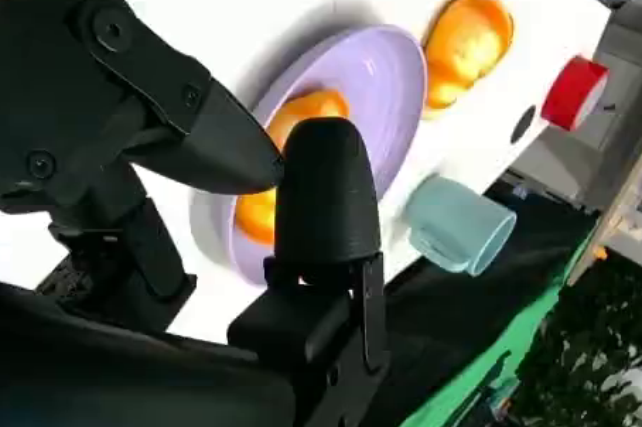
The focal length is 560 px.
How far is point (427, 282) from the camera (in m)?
1.063
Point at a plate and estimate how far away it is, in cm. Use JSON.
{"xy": [382, 72], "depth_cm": 38.4}
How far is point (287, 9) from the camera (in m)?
0.290
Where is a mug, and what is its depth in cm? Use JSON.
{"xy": [458, 226], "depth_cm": 55.4}
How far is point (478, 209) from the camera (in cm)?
55.8
